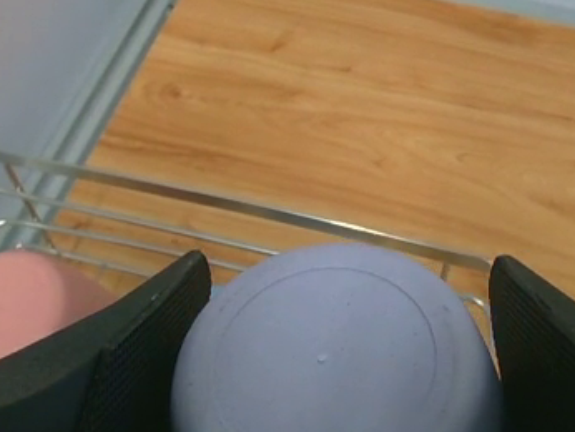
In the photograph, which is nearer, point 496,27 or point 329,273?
point 329,273

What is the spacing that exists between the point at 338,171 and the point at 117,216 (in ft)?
0.500

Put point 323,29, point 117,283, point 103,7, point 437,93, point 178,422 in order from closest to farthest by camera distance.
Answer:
point 178,422
point 117,283
point 437,93
point 323,29
point 103,7

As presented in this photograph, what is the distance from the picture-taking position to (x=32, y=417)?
0.244 feet

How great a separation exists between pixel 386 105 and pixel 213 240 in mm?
162

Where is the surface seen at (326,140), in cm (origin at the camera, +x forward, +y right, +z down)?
(46.7, 2.9, -5.5)

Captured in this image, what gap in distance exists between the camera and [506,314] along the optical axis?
138 millimetres

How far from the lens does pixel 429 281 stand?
0.382 ft

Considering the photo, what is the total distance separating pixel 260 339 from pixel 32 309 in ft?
0.642

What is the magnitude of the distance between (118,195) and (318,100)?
0.158m

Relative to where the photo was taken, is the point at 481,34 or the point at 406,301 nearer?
the point at 406,301

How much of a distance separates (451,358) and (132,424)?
0.052m

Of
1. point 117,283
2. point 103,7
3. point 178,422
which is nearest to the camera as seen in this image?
point 178,422

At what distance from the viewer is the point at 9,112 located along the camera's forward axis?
1.611ft

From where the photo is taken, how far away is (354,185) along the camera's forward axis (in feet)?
1.468

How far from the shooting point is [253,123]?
0.479 m

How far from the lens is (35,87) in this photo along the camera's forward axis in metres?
0.510

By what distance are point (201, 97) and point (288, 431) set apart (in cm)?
41.4

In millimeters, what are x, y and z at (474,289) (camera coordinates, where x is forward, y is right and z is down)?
(404, 119, 47)

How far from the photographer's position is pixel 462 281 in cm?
40.8

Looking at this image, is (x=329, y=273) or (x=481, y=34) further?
(x=481, y=34)

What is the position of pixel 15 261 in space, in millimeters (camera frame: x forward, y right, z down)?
(291, -115, 19)

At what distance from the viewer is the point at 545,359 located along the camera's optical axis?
108 millimetres
